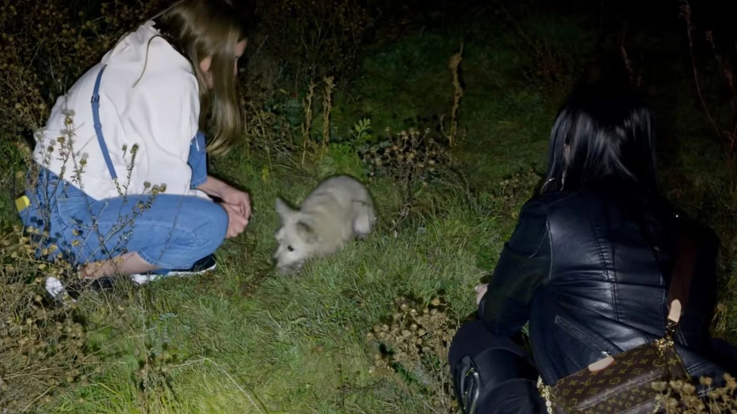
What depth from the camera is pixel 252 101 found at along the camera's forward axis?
202 inches

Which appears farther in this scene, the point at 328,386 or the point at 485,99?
the point at 485,99

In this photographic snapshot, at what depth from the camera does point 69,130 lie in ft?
10.3

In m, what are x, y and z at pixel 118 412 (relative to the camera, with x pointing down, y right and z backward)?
(0.86, -1.05, -2.91)

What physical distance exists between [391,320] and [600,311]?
1422mm

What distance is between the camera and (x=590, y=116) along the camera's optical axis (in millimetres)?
2356

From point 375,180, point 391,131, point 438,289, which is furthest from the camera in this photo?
point 391,131

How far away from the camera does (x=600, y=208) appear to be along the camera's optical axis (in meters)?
2.24

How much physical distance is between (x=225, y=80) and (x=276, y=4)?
2200mm

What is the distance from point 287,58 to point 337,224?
2.00m

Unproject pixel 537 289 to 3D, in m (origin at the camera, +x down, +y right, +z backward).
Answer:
(0.29, 0.60, -2.43)

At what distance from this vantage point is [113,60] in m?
3.24

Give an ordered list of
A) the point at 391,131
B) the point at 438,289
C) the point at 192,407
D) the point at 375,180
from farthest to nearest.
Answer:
the point at 391,131 → the point at 375,180 → the point at 438,289 → the point at 192,407

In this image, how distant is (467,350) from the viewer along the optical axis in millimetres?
2808

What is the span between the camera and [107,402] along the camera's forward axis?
2.97m

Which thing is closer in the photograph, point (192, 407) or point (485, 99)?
point (192, 407)

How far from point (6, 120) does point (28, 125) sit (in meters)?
0.65

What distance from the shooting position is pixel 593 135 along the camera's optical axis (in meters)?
2.35

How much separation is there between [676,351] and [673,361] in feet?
0.25

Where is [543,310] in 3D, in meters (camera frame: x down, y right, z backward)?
(0.36, 0.60, -2.36)

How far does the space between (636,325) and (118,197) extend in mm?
2397

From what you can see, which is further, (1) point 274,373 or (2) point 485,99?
(2) point 485,99

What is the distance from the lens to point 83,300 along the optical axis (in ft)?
10.8
